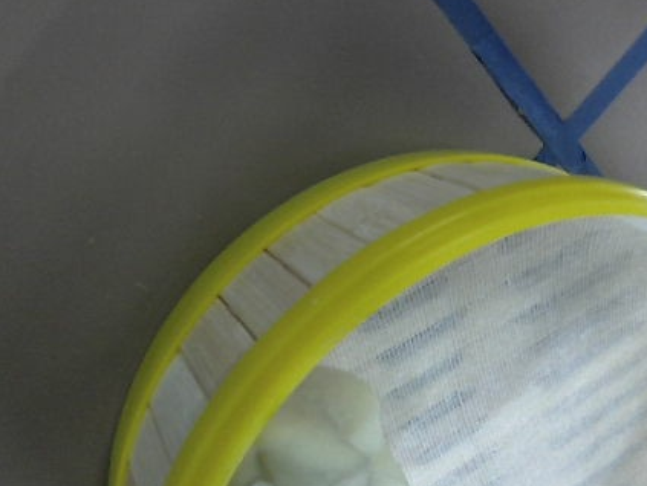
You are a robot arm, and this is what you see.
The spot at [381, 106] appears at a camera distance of 215 millimeters.
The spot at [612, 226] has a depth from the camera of 212 millimeters.
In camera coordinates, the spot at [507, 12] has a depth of 224 millimeters.
